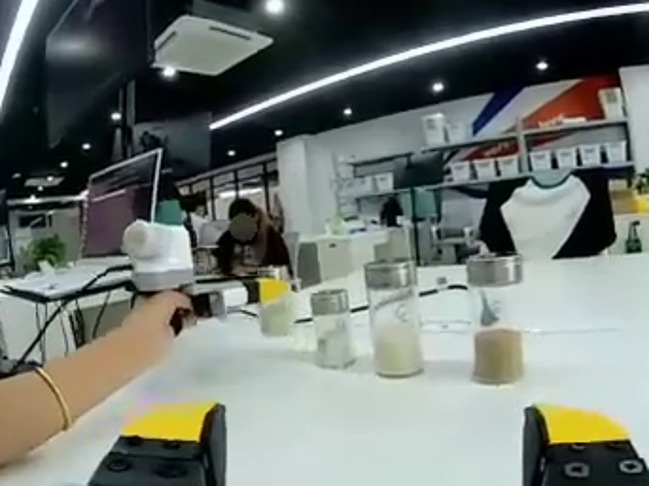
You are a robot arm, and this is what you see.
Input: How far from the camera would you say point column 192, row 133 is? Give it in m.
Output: roughly 2.07 metres
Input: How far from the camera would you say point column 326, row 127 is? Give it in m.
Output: roughly 5.81 metres
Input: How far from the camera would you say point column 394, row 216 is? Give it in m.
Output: roughly 5.63 metres
